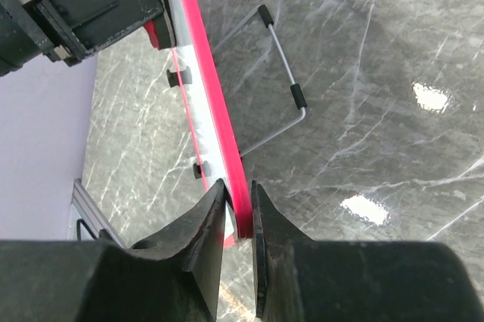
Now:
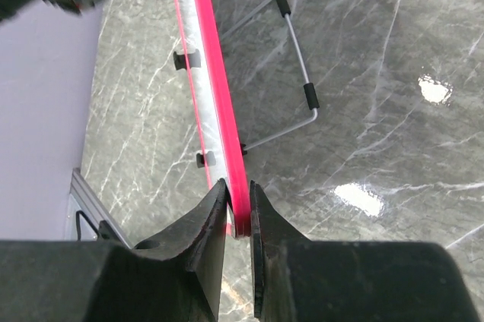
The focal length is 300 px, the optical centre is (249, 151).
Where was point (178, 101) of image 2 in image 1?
[172, 110]
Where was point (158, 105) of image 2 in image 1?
[154, 114]
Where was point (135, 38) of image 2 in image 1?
[133, 51]
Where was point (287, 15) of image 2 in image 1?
[270, 25]
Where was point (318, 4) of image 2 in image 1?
[299, 14]
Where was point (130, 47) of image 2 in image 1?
[128, 60]
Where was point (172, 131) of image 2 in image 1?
[167, 139]
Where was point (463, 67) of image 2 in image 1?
[431, 69]
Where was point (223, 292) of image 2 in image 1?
[219, 293]
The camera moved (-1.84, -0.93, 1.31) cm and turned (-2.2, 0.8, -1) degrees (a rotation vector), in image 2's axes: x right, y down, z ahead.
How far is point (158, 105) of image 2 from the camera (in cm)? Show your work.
Same point in image 1: (154, 114)
Lens distortion: small
Corrected for the turn = (154, 114) rotated by (2.2, -0.8, 1) degrees = (150, 100)
Parallax in x = 150 - 158 = -8 px, too small to triangulate
Estimated depth ~ 50.1 cm
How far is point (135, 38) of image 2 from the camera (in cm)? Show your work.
Same point in image 1: (133, 51)
Lens distortion: small
Corrected for the turn = (133, 51) rotated by (2.2, -0.8, 1) degrees = (128, 35)
Parallax in x = 128 - 135 = -7 px, too small to triangulate
Estimated depth ~ 53.6 cm
